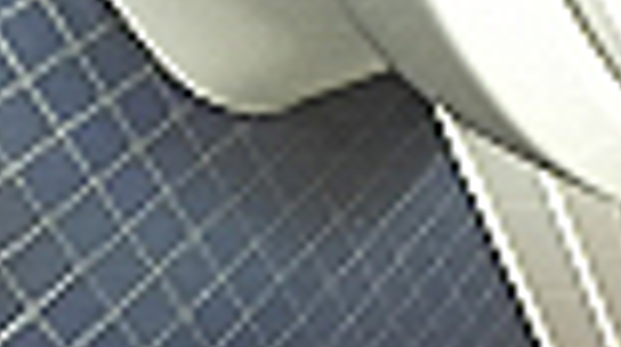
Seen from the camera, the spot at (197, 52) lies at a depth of 63.8 centimetres.
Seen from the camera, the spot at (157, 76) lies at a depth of 68.7 centimetres.
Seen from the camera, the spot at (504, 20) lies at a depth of 34.0 centimetres.
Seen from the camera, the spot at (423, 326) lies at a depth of 94.9 centimetres.
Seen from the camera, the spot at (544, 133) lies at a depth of 37.8 centimetres.
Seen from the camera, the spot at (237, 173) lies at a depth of 75.0 centimetres.
